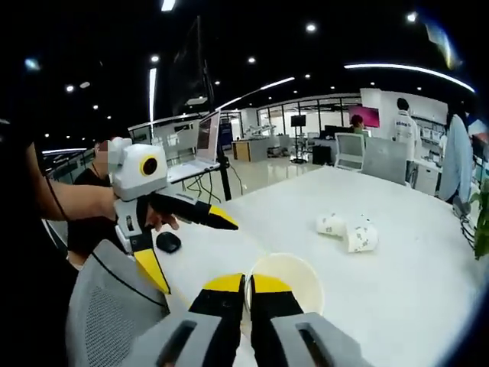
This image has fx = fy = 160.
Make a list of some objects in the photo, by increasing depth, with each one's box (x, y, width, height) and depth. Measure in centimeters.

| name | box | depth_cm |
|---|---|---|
| white paper cup | [245, 253, 79, 62] | 11.9 |
| white paper cup | [345, 225, 33, 27] | 29.7 |
| white paper cup | [316, 213, 31, 25] | 37.4 |
| black computer mouse | [156, 232, 25, 21] | 41.9 |
| laptop | [167, 111, 54, 72] | 75.2 |
| gray mesh chair | [335, 133, 29, 38] | 174.2 |
| pink display screen | [348, 106, 32, 22] | 190.0 |
| black monitor | [319, 125, 34, 14] | 393.3 |
| black monitor | [291, 115, 15, 12] | 399.6 |

